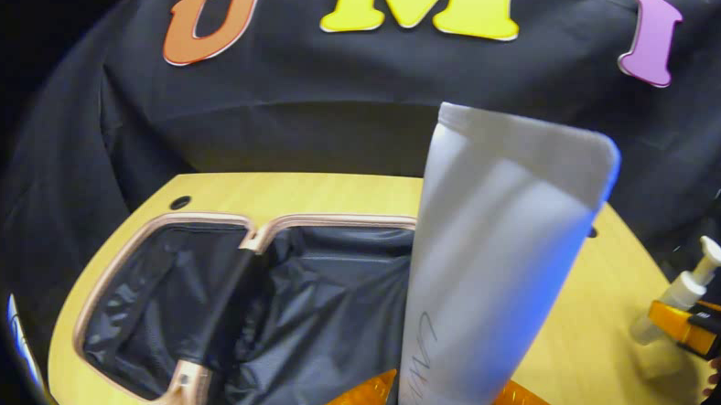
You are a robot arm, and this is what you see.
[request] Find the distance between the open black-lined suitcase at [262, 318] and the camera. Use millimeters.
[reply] 286 millimeters or so.
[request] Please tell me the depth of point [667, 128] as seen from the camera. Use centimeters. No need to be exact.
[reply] I'd say 35 centimeters.
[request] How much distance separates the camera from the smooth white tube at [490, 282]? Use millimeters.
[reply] Depth: 52 millimeters.
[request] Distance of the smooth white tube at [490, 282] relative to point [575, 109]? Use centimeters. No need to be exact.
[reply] Somewhere around 55 centimeters.
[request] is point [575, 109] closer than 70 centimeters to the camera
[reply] Yep.
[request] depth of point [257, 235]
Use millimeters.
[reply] I'd estimate 336 millimeters.
